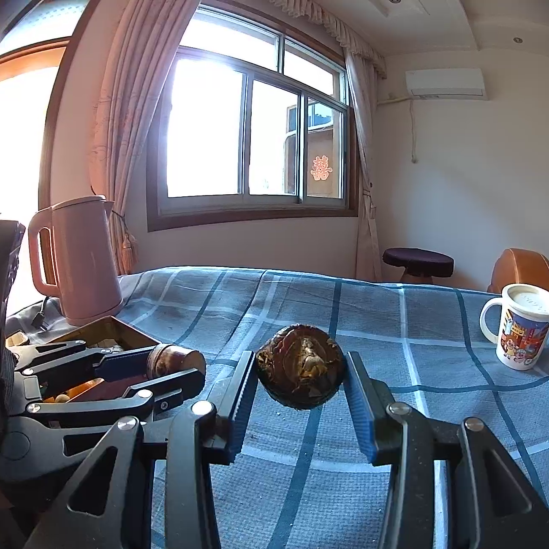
(1) Compared with the pink plastic kettle near (87, 284), does the dark round fruit near (300, 365) need the focus ring turned more toward infinity?
Solution: no
(2) From the camera's view, is the claim 'the pink plastic kettle near (87, 284) is not right of the dark round fruit near (300, 365)' mistaken?
Solution: no
(3) Want the pink plastic kettle near (87, 284) farther from the image centre? Push it from which side, right or left?
Solution: right
